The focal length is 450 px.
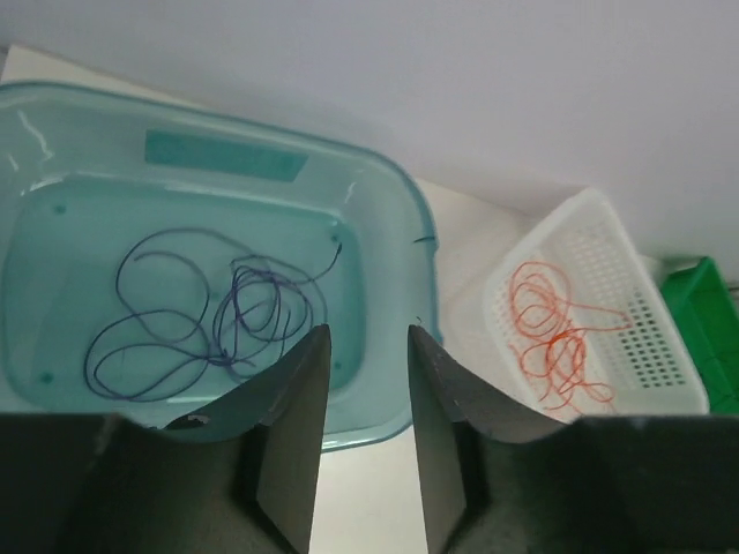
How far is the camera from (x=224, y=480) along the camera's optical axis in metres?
0.047

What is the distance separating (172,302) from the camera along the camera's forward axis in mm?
385

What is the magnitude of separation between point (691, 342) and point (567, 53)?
68.7 cm

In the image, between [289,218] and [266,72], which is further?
[289,218]

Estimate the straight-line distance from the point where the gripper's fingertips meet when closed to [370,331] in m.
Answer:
0.309

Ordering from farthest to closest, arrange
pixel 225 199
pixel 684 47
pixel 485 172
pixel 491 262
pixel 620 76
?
pixel 491 262, pixel 485 172, pixel 225 199, pixel 620 76, pixel 684 47

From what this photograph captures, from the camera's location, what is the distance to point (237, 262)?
0.415m

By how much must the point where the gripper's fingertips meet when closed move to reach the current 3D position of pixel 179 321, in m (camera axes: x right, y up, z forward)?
(-0.148, -0.010, 0.235)

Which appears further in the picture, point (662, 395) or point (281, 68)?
point (662, 395)

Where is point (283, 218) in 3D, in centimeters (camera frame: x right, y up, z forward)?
(-7.1, 7.0, 44.0)

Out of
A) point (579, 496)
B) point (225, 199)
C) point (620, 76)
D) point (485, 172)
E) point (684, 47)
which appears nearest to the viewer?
point (579, 496)

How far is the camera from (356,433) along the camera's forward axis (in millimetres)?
362

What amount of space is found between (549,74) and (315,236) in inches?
9.91

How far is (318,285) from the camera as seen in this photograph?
0.448 metres

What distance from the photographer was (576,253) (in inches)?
22.50

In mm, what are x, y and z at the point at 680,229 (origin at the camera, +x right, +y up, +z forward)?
(460, 86, 608)

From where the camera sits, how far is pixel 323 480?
0.422 meters

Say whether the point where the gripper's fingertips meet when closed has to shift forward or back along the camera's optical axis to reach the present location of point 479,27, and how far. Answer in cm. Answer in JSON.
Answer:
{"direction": "forward", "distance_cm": 15.5}

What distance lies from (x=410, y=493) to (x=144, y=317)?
0.312m

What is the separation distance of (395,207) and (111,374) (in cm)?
28.2

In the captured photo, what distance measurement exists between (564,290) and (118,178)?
0.540 meters

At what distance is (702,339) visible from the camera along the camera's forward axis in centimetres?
78.0

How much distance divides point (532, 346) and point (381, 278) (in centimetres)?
23.7

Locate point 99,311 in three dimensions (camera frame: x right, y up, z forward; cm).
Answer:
(-20.4, -1.7, 36.1)

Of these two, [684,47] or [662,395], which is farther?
[662,395]

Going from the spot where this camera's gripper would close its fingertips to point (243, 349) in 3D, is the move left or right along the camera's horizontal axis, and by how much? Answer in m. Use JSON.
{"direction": "left", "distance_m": 0.099}

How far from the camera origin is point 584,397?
1.928 ft
